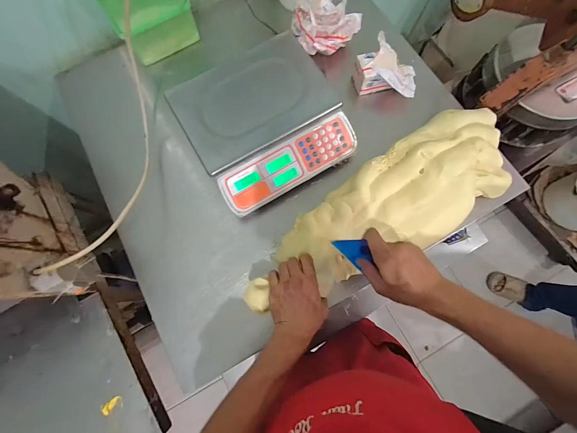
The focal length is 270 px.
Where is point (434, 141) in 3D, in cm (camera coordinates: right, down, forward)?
(32.8, -16.7, 59.6)

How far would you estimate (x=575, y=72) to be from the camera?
675mm

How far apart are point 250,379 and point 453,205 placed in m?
0.519

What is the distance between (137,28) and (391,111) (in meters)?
0.664

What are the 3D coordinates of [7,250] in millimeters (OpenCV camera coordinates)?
(-523, 64, 496)

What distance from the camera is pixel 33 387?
25.19 inches

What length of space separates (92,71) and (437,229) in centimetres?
100.9

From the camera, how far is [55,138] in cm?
87.6

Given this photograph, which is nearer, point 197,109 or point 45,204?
point 197,109

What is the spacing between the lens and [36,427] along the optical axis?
2.042ft

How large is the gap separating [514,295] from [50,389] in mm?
1777

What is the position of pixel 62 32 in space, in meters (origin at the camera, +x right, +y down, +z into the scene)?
(-0.574, -0.467, 0.675)

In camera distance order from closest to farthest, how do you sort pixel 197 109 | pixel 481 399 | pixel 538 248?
pixel 197 109 < pixel 481 399 < pixel 538 248

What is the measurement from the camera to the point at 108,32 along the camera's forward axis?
71.3 cm

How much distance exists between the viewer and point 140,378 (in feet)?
2.020

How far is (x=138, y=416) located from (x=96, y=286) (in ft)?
1.027

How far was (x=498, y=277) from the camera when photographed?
4.467 ft

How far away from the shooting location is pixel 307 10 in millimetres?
645

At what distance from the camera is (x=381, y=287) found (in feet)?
1.363

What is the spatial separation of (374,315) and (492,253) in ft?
2.403

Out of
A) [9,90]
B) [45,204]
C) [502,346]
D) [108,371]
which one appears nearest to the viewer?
[502,346]

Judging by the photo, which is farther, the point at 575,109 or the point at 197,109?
the point at 575,109

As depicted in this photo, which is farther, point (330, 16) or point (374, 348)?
point (330, 16)
